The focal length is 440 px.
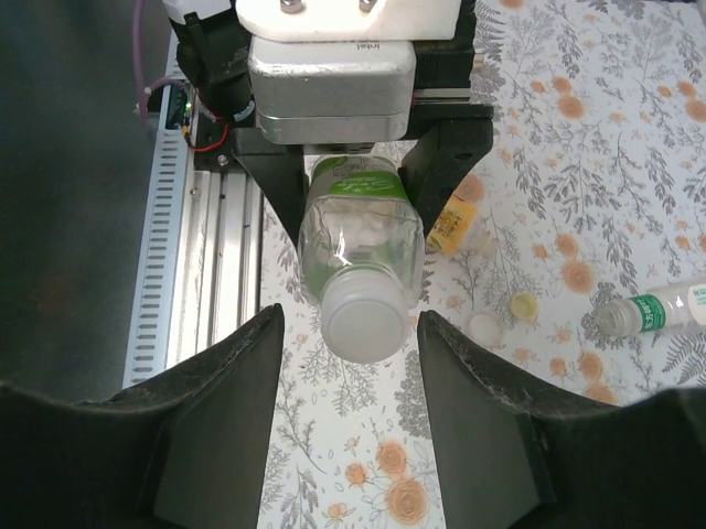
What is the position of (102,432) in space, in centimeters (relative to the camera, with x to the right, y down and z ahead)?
(-2.7, 1.8, 4.6)

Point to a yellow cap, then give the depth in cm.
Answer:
(524,305), 50.6 cm

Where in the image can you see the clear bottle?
[661, 311]

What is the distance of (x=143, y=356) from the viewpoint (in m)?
0.445

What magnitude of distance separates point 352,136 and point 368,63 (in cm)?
2.1

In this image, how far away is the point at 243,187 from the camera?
52.4 cm

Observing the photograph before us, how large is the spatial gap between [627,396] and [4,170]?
0.758 meters

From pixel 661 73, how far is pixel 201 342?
2.514 ft

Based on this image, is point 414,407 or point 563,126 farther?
point 563,126

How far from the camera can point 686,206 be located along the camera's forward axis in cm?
57.9

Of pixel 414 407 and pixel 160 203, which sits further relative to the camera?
pixel 160 203

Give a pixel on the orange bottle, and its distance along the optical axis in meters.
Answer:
(452, 226), 0.468 meters

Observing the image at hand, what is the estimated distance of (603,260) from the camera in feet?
1.762

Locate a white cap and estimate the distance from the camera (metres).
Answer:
(483, 324), 0.493 metres

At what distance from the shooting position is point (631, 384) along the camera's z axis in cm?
48.5

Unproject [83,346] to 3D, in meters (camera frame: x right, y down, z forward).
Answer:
(-0.279, 0.086, 0.442)

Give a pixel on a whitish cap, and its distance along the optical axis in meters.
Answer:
[364,330], 0.152 meters

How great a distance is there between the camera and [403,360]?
0.469 meters

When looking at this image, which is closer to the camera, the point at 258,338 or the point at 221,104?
the point at 258,338

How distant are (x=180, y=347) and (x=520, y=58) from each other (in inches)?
24.14

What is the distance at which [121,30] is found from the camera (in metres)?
0.590

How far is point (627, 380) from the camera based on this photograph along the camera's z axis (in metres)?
0.486
